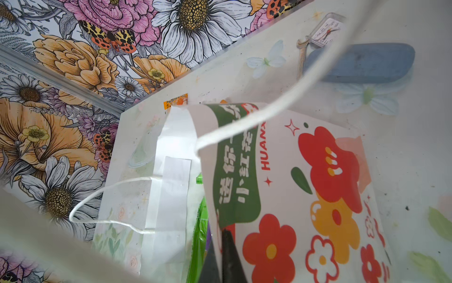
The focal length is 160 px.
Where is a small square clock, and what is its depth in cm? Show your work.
Location: (326, 32)
Opposite edges: (318, 23), (335, 37)
Size in the image = sqrt((335 - 318)^2 + (37 - 23)^2) = 22 px
True size ≈ 4.9 cm
Depth = focal length * true size / size in the image = 160 * 4.9 / 22 = 35.6 cm
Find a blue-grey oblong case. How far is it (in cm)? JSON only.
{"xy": [359, 65], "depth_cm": 27.8}
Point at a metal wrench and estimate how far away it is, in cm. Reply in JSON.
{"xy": [301, 56], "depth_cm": 37.8}
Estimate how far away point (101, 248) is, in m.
0.60
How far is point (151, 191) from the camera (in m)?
0.23
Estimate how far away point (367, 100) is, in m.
0.29
